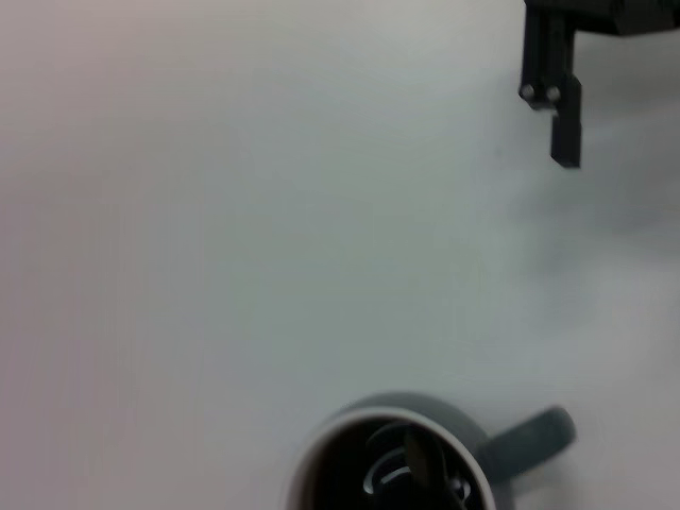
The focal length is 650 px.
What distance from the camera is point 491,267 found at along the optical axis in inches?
12.92

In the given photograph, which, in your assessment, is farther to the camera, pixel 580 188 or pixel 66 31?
pixel 66 31

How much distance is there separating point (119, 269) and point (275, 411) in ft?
0.41

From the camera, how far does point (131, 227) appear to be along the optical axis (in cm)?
38.2

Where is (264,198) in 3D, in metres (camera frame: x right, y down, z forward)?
(-0.039, -0.034, 0.366)

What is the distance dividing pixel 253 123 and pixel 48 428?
20.8 centimetres

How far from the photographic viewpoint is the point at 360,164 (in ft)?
1.17

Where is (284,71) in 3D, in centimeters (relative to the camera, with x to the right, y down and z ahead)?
(-2.8, -10.9, 38.0)

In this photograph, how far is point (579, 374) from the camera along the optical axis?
0.31 metres

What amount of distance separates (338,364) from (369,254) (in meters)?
0.06

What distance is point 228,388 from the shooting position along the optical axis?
0.35 m

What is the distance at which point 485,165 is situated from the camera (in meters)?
0.34

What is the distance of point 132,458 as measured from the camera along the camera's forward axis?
0.35 metres

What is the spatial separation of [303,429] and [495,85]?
0.684 ft

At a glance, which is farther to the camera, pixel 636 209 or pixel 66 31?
pixel 66 31

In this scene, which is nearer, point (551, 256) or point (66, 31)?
point (551, 256)

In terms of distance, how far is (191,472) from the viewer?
342 mm

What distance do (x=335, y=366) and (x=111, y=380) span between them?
0.424ft

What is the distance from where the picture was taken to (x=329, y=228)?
353mm

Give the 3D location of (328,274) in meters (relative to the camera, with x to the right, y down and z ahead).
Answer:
(-0.002, 0.009, 0.347)
